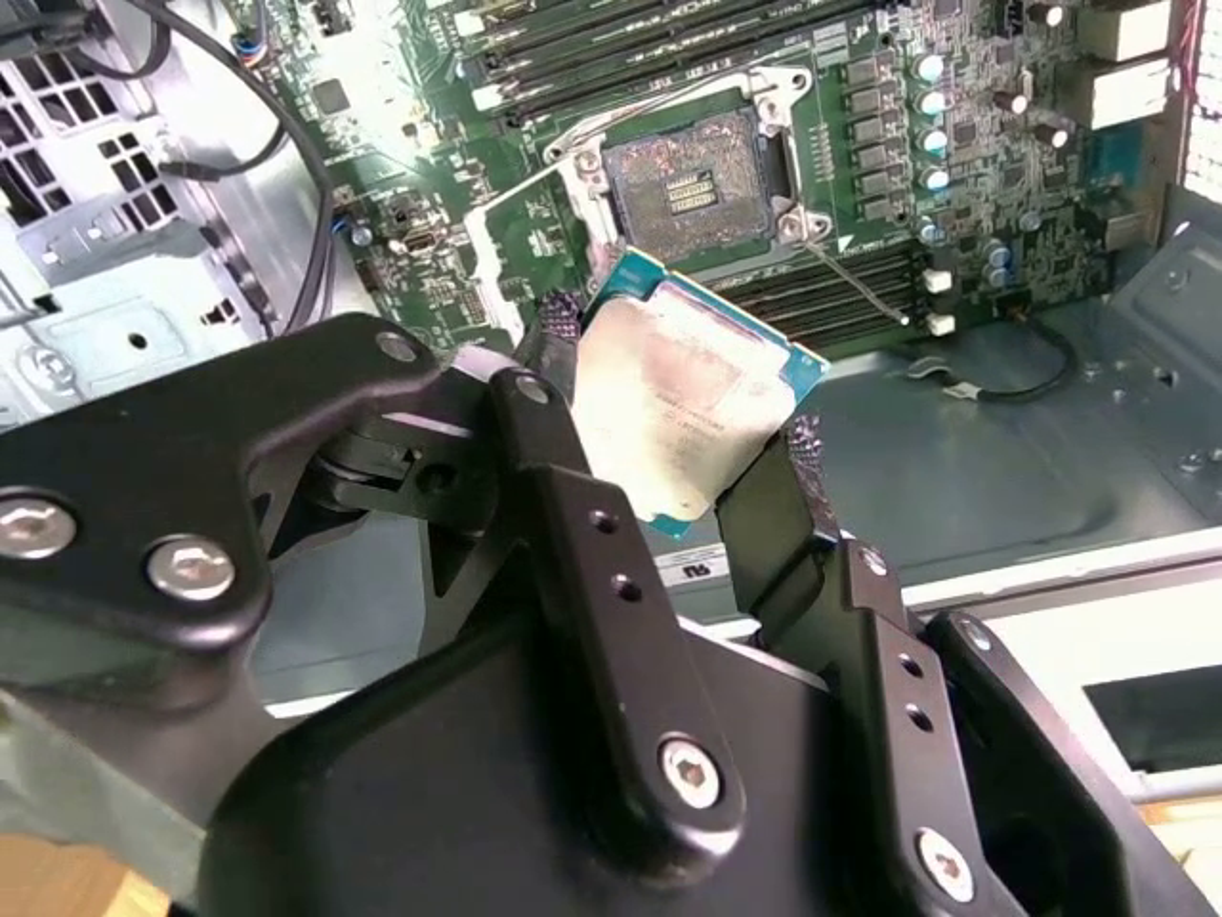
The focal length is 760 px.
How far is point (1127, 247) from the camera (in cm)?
29.3
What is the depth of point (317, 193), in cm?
31.6
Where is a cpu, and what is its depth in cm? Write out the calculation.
Pixel: (697, 413)
Edge pixels: (580, 340), (756, 454)
Size in pixels = √((756 − 580)² + (454 − 340)²) = 210 px
True size ≈ 4.2 cm
Distance = focal length × true size / size in pixels = 760 × 4.2 / 210 = 15.2 cm
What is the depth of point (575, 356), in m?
0.129
